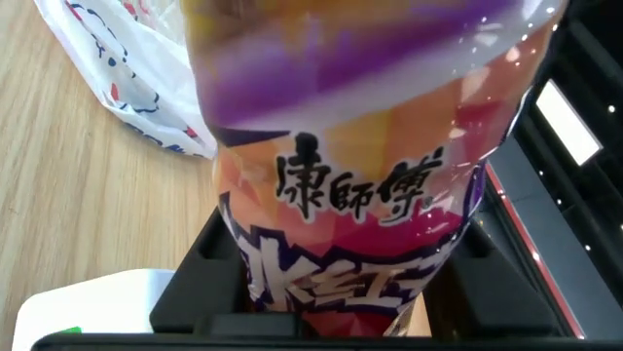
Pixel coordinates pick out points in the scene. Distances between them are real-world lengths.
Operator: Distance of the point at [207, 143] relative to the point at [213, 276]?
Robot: They're about 20.7 cm apart.
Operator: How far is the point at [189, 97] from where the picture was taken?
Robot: Its depth is about 23.3 cm.
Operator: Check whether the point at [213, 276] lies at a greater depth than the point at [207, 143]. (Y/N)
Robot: N.
